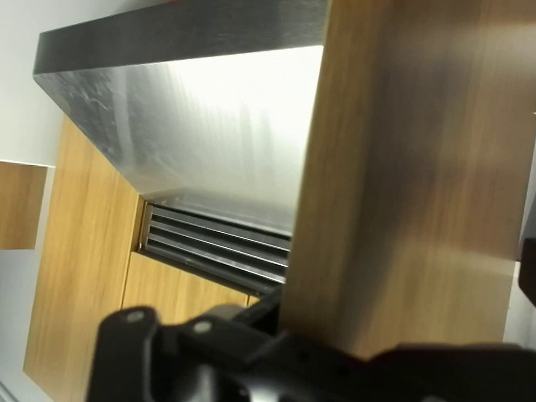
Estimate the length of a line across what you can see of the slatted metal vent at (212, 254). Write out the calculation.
Actual span ≈ 12.3 cm
Opposite edges: (207, 276), (222, 220)
Span in the image = sqrt((222 - 207)^2 + (276 - 220)^2) = 58 px
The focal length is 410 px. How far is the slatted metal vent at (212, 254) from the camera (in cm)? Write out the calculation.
Distance from the camera = focal length * actual span / span in the image = 410 * 12.3 / 58 = 86.9 cm
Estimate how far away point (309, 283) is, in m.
0.105
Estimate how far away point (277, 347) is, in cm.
9.5
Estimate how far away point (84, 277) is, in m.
1.083
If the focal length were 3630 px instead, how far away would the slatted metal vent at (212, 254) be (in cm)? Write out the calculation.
Distance from the camera = focal length * actual span / span in the image = 3630 * 12.3 / 58 = 769.8 cm
